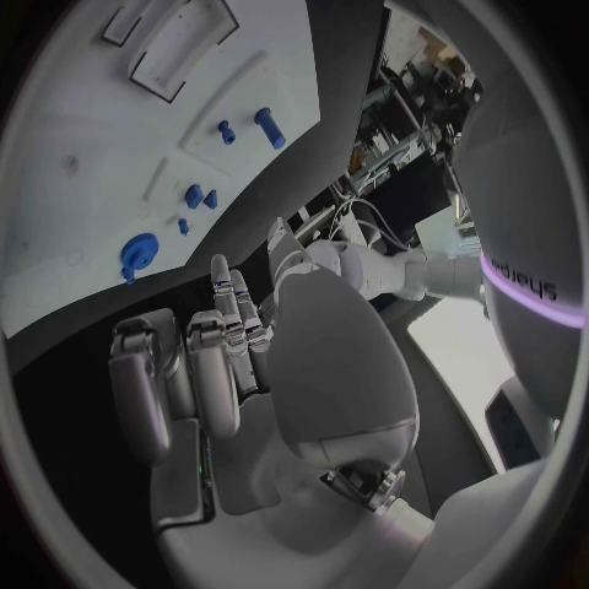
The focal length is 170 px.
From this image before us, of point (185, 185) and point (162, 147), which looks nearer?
point (162, 147)

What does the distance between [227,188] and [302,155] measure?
177 mm

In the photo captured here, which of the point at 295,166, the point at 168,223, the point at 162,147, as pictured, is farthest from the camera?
the point at 295,166

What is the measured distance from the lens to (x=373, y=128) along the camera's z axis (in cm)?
105.4

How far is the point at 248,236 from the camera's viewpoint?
542mm

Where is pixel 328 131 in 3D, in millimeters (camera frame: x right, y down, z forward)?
(78, -271, 275)

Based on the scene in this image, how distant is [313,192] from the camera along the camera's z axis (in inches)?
23.04

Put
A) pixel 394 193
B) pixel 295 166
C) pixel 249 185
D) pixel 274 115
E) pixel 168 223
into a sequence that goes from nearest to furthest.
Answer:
1. pixel 274 115
2. pixel 168 223
3. pixel 249 185
4. pixel 295 166
5. pixel 394 193

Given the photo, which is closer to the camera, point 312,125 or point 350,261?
point 312,125

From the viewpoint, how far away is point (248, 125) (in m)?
0.155

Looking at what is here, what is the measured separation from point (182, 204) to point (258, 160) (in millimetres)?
131

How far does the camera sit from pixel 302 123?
212 millimetres

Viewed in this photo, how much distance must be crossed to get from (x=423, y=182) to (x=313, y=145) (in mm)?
1164

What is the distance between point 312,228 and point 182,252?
1.696 meters

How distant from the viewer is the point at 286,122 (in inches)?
7.42

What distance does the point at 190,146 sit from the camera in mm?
128

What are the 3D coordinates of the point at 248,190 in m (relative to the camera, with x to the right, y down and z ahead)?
(-0.085, -0.168, 0.303)

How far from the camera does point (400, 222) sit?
1153 mm

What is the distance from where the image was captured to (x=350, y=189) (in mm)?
953

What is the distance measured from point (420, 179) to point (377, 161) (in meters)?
0.367

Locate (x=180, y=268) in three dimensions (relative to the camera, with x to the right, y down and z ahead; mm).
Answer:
(-276, -53, 360)

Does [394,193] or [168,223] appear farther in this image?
[394,193]

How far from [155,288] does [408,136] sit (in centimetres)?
150.9
